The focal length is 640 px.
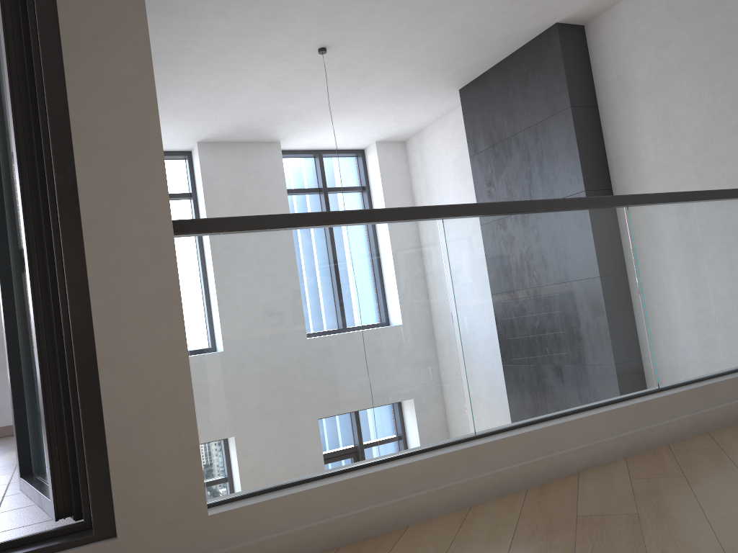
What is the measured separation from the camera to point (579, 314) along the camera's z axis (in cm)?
272

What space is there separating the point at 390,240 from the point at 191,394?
90 centimetres

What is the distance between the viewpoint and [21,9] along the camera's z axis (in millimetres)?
2013

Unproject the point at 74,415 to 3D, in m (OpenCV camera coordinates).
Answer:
(-0.86, 0.40, 1.86)

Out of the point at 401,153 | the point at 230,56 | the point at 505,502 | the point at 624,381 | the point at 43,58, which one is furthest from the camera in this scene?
the point at 401,153

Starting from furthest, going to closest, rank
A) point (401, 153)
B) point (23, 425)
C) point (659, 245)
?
1. point (401, 153)
2. point (659, 245)
3. point (23, 425)

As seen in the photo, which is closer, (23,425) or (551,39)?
(23,425)

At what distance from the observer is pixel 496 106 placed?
6283 millimetres

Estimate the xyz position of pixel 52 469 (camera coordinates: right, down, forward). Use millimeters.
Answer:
(-937, 571, 1894)

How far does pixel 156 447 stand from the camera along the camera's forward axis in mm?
1839

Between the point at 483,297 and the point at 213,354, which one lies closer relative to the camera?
the point at 213,354

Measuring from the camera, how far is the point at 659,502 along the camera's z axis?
2.01m

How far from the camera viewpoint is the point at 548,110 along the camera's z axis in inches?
223

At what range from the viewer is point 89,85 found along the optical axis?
188cm

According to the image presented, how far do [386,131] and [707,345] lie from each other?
5522 millimetres

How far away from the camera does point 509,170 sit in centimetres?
620

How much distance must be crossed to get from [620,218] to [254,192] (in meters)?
5.29

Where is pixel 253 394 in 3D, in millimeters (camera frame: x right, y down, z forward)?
(-375, 382, 2073)

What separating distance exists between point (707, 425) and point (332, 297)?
1.82 meters

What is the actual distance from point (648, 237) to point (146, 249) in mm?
2232

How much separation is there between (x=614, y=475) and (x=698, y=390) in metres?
0.77

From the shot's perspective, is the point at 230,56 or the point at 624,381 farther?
the point at 230,56

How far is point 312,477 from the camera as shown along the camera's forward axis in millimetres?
2116
